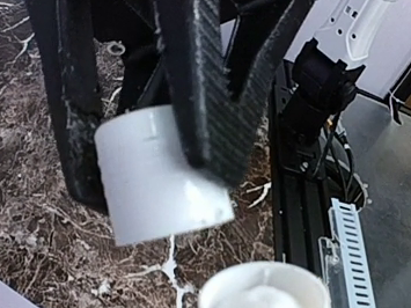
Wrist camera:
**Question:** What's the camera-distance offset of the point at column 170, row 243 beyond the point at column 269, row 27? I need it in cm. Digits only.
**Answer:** 29.2

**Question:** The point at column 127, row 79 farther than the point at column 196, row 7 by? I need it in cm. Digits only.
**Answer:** 5.2

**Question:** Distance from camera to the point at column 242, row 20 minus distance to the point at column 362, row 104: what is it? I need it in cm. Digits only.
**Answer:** -62.5

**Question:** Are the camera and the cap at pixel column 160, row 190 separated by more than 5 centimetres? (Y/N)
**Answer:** Y

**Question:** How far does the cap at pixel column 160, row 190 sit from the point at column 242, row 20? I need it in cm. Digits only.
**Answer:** 5.7

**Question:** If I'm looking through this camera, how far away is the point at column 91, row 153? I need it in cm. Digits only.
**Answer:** 7.8

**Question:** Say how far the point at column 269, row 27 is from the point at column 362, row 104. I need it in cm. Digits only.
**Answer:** 69.7

